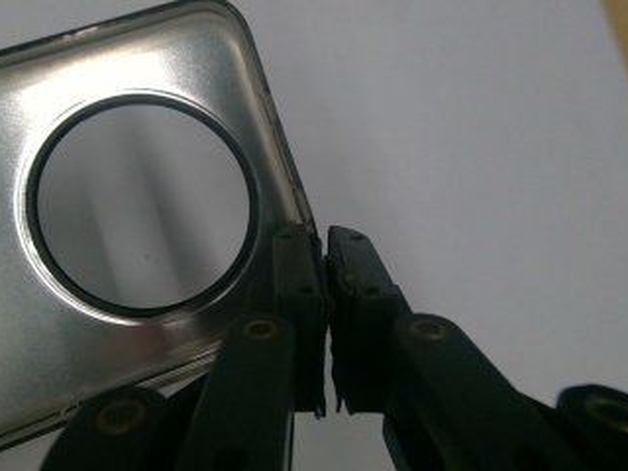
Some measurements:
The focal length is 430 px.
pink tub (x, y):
pink tub not visible
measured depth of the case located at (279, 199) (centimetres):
15.0
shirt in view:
no
